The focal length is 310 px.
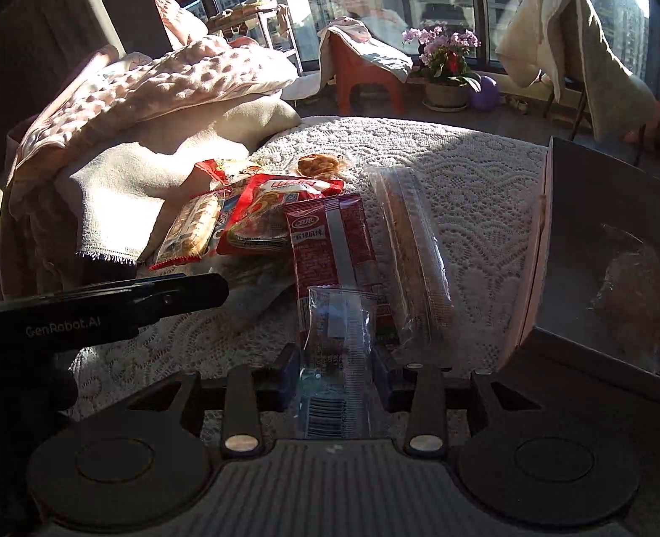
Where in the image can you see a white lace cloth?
(476, 212)

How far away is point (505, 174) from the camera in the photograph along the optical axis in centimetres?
27.4

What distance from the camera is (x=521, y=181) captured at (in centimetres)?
26.4

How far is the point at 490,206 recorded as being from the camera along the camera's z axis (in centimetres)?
25.1

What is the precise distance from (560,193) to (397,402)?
0.250 metres

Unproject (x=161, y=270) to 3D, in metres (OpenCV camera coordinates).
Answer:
(-0.167, 0.001, 0.279)

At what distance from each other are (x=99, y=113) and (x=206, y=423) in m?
0.323

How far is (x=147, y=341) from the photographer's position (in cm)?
22.7

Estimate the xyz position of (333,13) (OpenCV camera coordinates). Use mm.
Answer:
(22, -2329, 2155)

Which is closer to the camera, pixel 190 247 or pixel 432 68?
pixel 190 247

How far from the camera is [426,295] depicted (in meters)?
0.178

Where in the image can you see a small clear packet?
(333,364)

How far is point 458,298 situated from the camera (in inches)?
7.90

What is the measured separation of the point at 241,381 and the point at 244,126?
377 millimetres

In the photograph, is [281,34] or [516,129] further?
[281,34]

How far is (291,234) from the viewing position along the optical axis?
9.26 inches

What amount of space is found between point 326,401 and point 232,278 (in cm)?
14.0

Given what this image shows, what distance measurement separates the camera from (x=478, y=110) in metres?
1.501

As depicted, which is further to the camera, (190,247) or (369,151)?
(369,151)
